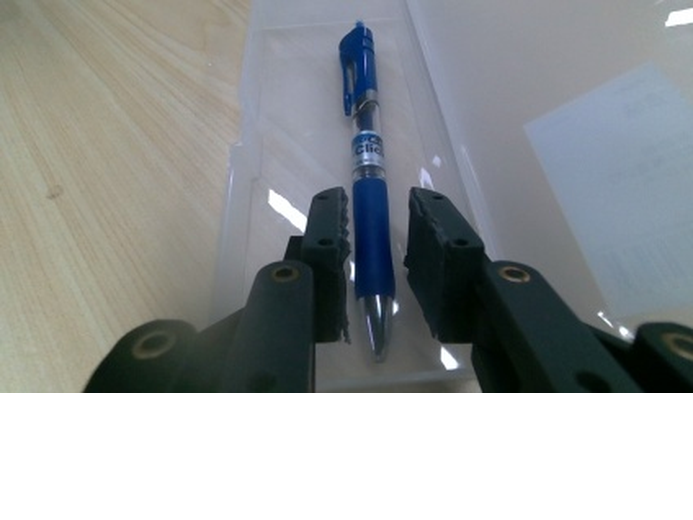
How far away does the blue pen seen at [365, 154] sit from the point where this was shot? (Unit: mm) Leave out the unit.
123
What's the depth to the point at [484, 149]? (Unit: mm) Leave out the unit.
139
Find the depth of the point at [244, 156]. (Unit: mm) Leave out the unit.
141
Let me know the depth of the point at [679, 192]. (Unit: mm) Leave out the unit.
76
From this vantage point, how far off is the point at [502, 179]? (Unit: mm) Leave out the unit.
131
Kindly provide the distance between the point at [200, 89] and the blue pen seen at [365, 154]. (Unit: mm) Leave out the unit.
92
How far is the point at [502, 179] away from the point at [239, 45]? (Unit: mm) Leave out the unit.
142
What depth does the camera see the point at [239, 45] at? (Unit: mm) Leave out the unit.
181
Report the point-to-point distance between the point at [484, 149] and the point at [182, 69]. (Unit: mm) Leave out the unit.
145
